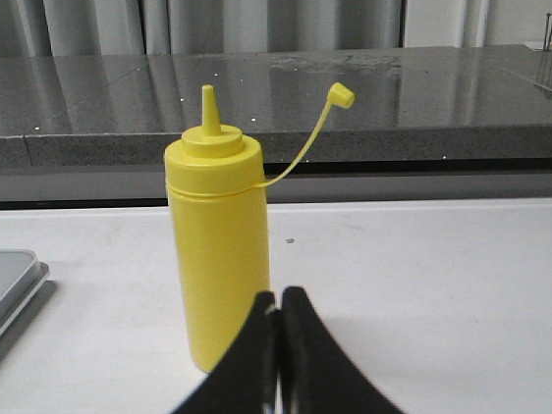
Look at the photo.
Q: depth of pixel (271, 216) relative to pixel (411, 331), how much more
Tell me briefly.
A: That's about 7.3 inches.
Q: depth of pixel (169, 239) relative to pixel (383, 341), how much more
Tell me briefly.
A: That's about 6.2 inches.
Q: depth of pixel (69, 260) relative to pixel (192, 369), how much more
Tell me briefly.
A: That's about 5.7 inches.
Q: The bottle @ (216, 245) is how far from the camera? Tell me briefly.
A: Depth: 11.8 inches.
Q: Quick one: depth of pixel (527, 9)? Tell me briefly.
A: Close to 42.6 inches.
Q: Distance between pixel (192, 369) and the bottle @ (216, 245) please
Tell me briefly.
A: Best guess: 4.5 inches.
Q: Can you measure pixel (411, 331) to pixel (271, 216)? Tell me briefly.
A: It's about 9.2 inches.
